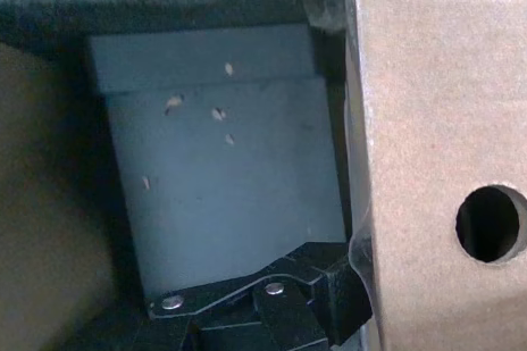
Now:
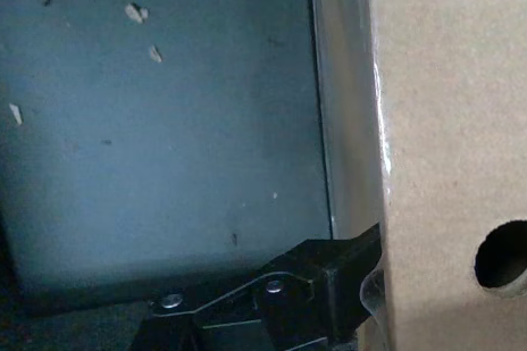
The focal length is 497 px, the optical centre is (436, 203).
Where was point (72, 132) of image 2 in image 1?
[178, 193]
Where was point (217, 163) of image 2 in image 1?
[270, 209]
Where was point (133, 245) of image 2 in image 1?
[215, 267]
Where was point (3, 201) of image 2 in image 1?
[137, 240]
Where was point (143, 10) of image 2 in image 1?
[223, 112]
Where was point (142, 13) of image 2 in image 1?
[222, 113]
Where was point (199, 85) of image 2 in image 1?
[258, 158]
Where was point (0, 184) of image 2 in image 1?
[135, 229]
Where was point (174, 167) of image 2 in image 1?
[242, 213]
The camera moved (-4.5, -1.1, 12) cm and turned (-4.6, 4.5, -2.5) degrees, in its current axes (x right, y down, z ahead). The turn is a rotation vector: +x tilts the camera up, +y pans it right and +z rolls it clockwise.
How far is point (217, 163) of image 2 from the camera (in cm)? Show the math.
Same point in image 1: (270, 209)
Lens distortion: small
Without the rotation = (270, 209) rotated by (4.6, -4.5, 2.5) degrees = (226, 160)
Disparity in x = 226 − 217 = 9 px, too small to triangulate
Estimated depth ≈ 28.4 cm
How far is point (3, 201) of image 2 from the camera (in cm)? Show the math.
Same point in image 1: (137, 240)
Lens distortion: small
Without the rotation = (137, 240) rotated by (4.6, -4.5, 2.5) degrees = (81, 186)
Disparity in x = 81 − 3 = 78 px
Pixels from centre = 81 − 436 = -355 px
Depth = (focal length × move right − pixels from centre × move ahead) / disparity = (497 × (-4.5) − (-355) × 12) / 78 = (-2236.5 − (-4260)) / 78 = 2023.5 / 78 = 25.9 cm
